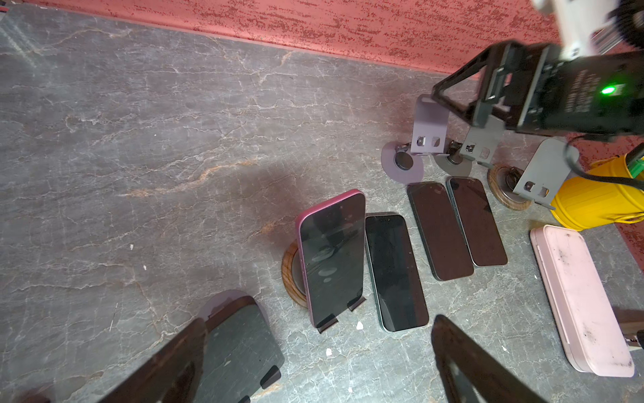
<question>Is the closest approach of the TCP's axis to the pink-edged phone seen at (329, 227) within 5 centimetres?</question>
<answer>yes</answer>
<question>Tell me the sideways offset of the round wood-rimmed phone stand seen at (291, 267) relative to the end effector. No need to be exact.</question>
<answer>left: 3 centimetres</answer>
<question>Can you see if the dark phone seen at (439, 228) is left of the fingertips?</question>
<answer>no</answer>
